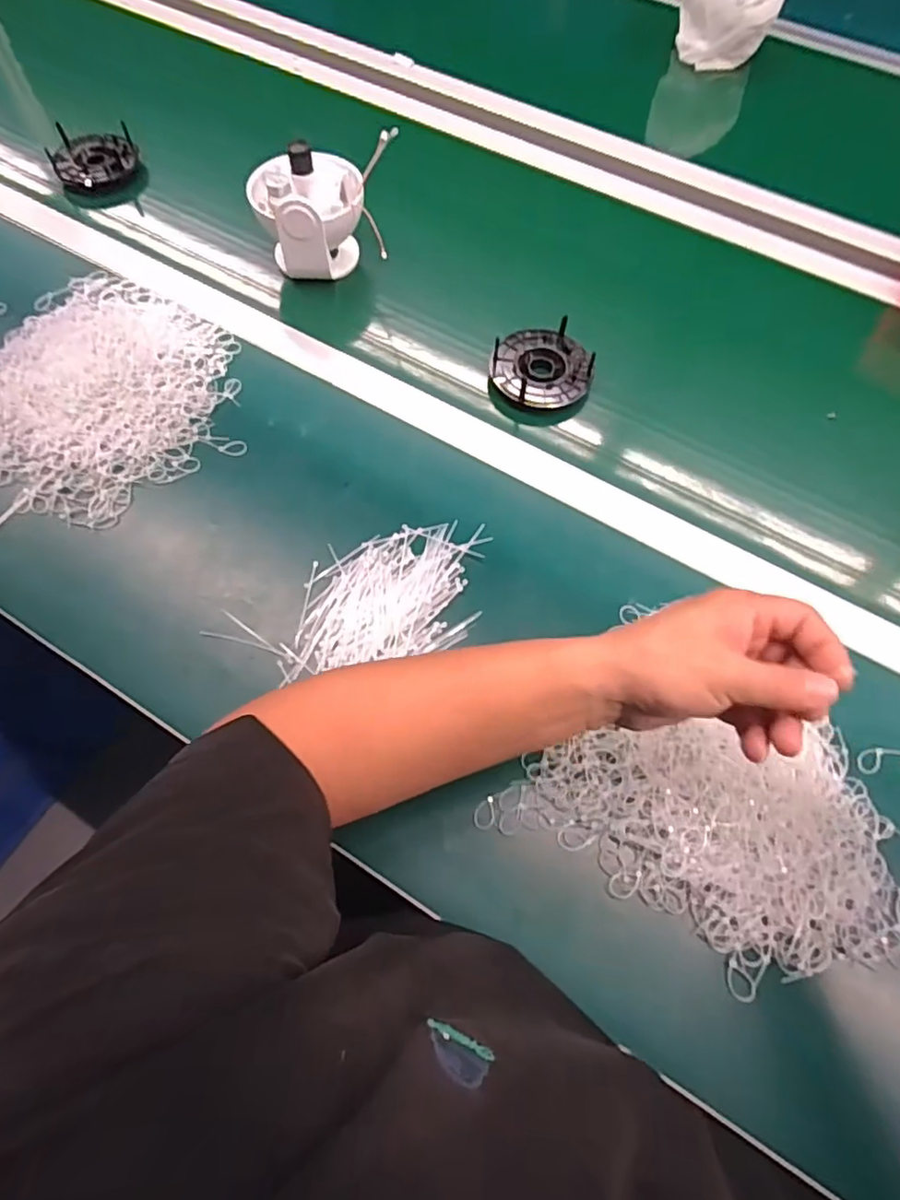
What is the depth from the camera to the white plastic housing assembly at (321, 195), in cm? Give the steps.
Edges: (303, 142), (303, 281)
True span across the view ≈ 14.8 cm
Apparent span = 281 - 142 = 139 px
Focal length ≈ 610 px
Distance = focal length · true span / apparent span = 610 · 14.8 / 139 = 64.9 cm
